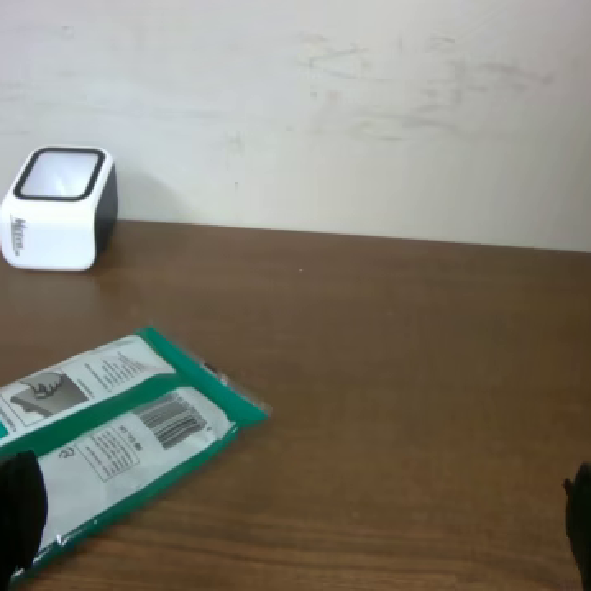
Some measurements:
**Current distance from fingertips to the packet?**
Looks like 25.0 centimeters.

